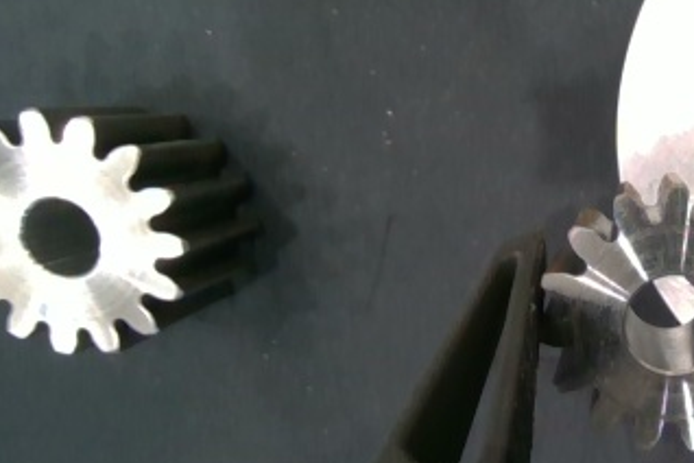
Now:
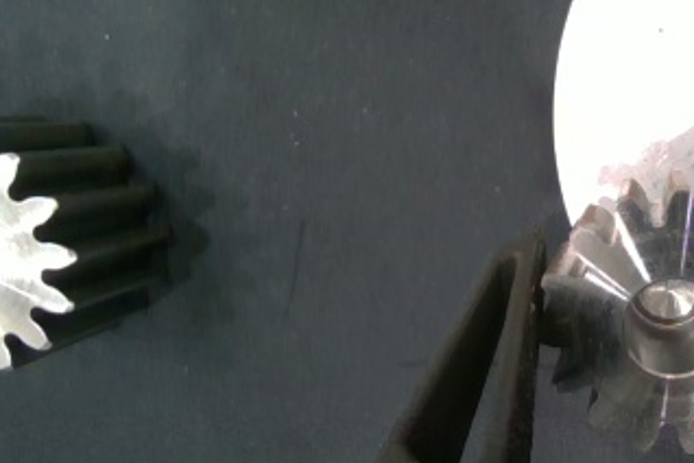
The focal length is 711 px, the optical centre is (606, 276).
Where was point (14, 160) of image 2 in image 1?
[134, 152]
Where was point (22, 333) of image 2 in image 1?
[131, 318]
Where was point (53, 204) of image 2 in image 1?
[170, 195]
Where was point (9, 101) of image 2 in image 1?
[110, 92]
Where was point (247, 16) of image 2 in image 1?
[348, 19]
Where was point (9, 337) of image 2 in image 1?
[118, 322]
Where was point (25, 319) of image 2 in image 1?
[134, 306]
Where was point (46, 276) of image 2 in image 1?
[159, 264]
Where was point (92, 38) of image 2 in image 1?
[194, 33]
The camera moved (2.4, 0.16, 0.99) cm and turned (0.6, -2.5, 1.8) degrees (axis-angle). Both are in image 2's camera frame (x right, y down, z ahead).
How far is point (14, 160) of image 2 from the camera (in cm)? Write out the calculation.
Match in image 1: (134, 152)
Lens distortion: too large to triangulate
Estimated depth ~ 12.8 cm
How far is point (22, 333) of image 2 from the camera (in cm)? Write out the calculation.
Match in image 1: (131, 318)
Lens distortion: too large to triangulate
Estimated depth ~ 13.4 cm
